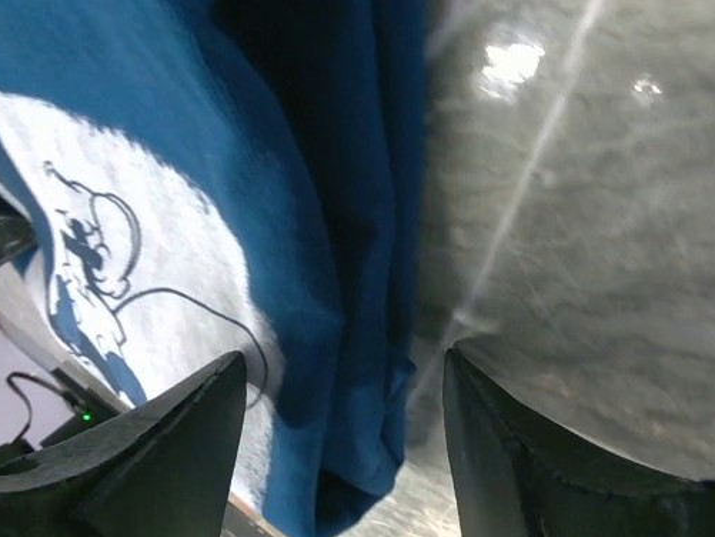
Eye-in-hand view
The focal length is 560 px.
(1) Which of pixel (124,424) and pixel (637,413) is at the greater distance from the camera?
Solution: Pixel (637,413) is further.
(2) Pixel (630,190) to pixel (508,207), how far? Roughly is fine.
Solution: It comes to 2 cm.
(3) How far away does pixel (690,30) sit from the point where this was shot? Roughly is fine.
Solution: Close to 7 cm.
(4) What distance separates pixel (637,413) from pixel (690,30)? Roughly is fine.
Solution: I'd say 8 cm.
(5) Pixel (607,87) and pixel (438,319): distance? Roughly is fine.
Solution: Estimated: 7 cm.
(6) 20 cm: is pixel (508,207) farther than that from the camera? Answer yes or no.
Solution: no
